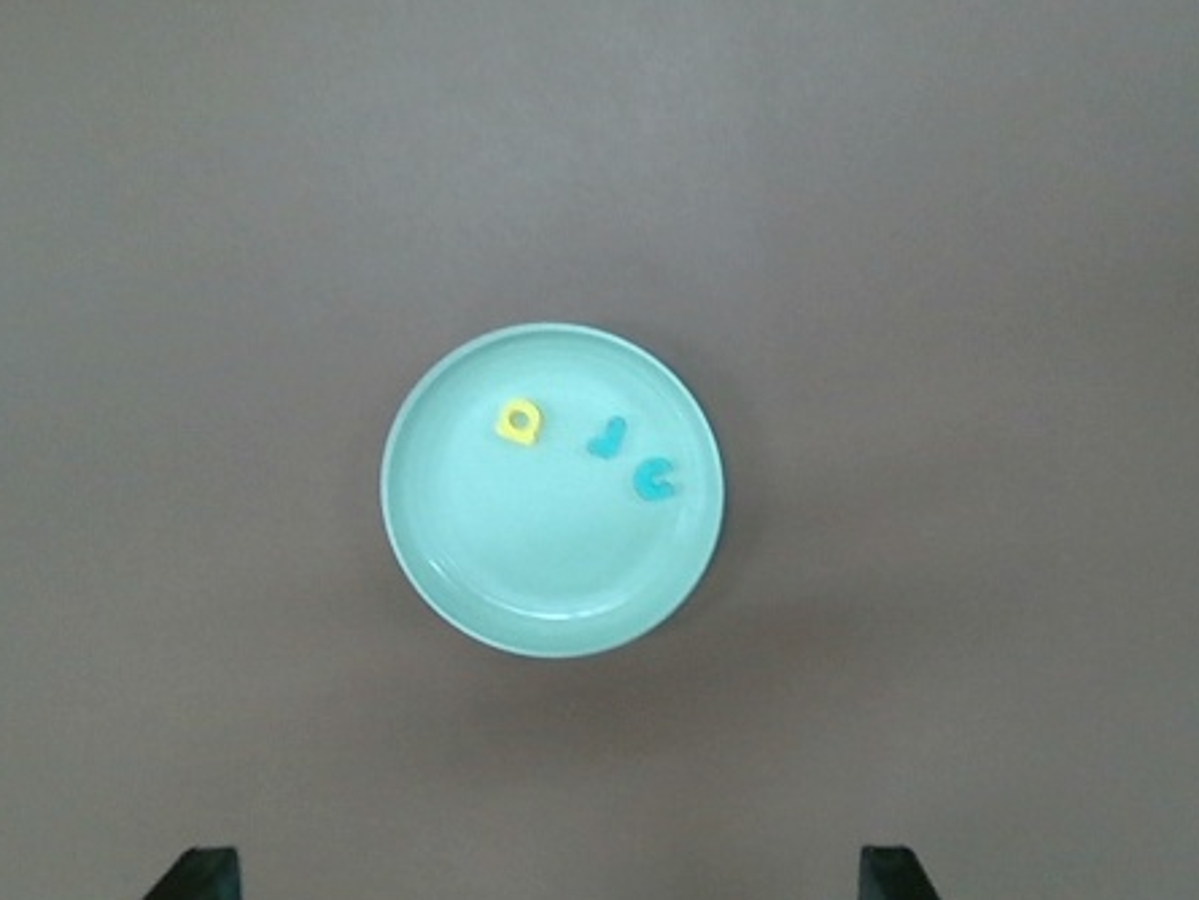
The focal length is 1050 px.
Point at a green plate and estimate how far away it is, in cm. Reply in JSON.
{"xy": [553, 537], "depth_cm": 63.3}
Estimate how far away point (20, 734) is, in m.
0.662
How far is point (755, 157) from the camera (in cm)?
59.5
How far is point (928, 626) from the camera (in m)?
0.648
